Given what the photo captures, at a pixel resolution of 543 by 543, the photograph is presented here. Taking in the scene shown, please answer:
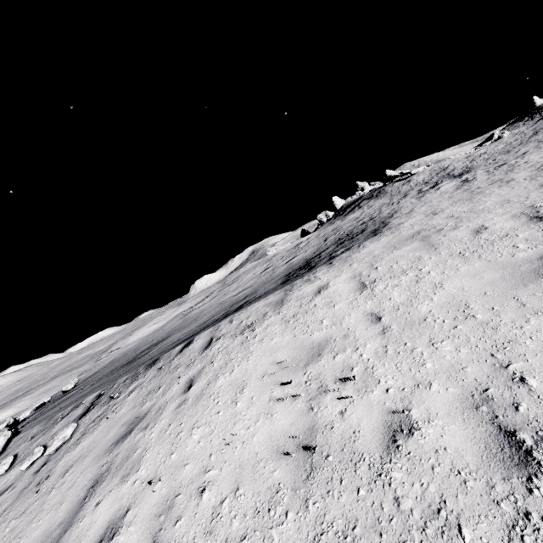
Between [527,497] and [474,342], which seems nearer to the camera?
[527,497]

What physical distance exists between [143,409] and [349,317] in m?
4.91

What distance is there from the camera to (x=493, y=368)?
3.36 meters

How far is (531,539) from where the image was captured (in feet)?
6.70

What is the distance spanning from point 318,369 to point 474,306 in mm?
2751

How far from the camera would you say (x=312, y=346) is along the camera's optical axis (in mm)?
5293

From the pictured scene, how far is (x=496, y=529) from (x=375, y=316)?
3429 millimetres

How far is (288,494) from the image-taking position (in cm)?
314

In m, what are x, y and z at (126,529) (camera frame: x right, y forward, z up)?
(-1.93, 3.62, -3.43)

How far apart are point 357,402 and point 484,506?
5.37 feet

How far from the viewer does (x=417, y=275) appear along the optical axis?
239 inches

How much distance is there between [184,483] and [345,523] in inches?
89.9

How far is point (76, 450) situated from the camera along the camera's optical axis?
6.00 meters

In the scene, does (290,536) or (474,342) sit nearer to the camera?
(290,536)

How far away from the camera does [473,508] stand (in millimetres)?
2334

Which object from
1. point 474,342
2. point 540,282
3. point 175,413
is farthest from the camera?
point 175,413

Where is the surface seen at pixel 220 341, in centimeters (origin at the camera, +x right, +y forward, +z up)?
(-130, 686, -177)

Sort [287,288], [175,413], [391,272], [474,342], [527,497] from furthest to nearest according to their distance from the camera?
1. [287,288]
2. [391,272]
3. [175,413]
4. [474,342]
5. [527,497]

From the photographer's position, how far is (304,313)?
6.49m

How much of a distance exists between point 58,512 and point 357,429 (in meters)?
5.28

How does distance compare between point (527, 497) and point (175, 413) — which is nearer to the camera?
point (527, 497)

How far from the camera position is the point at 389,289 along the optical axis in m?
5.99

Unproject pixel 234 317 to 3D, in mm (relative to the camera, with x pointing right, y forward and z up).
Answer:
(-1051, 7730, -1317)
